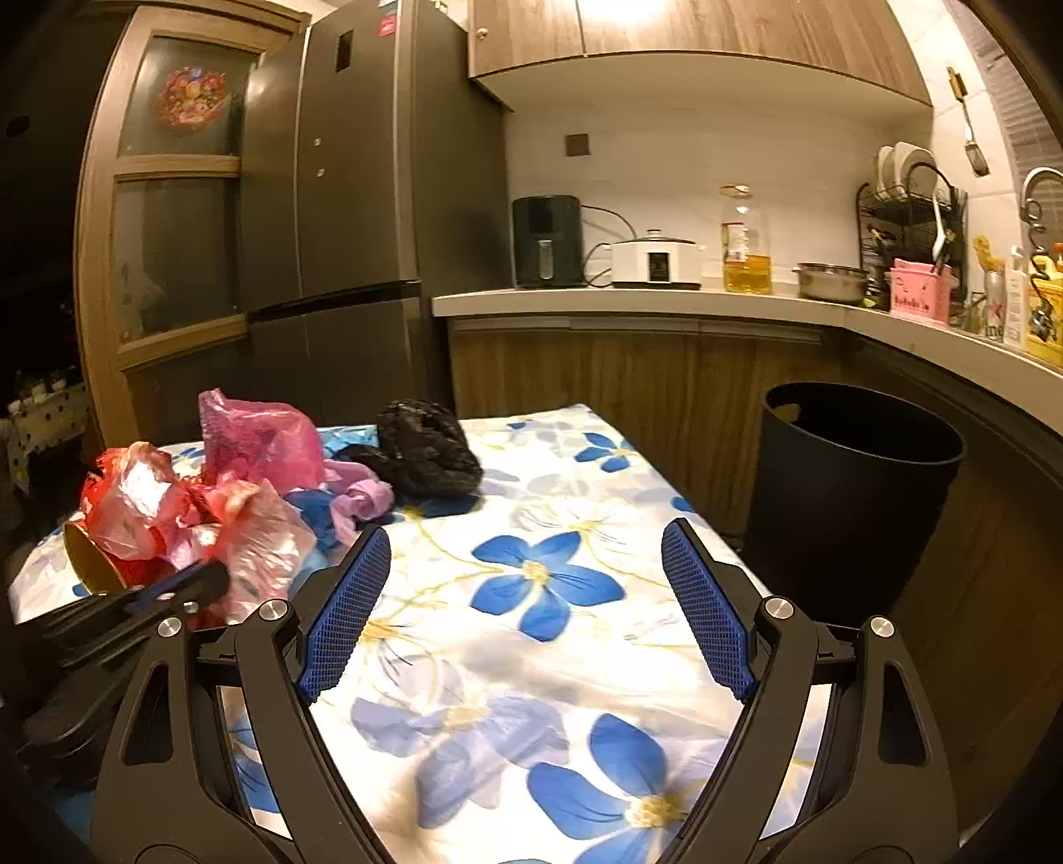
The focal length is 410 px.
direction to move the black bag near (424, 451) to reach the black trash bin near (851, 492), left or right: right
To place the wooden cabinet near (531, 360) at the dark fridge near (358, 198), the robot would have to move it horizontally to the left in the image.
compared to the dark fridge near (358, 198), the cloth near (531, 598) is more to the right in this shot.
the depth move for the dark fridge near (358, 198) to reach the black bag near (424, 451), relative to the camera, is closer
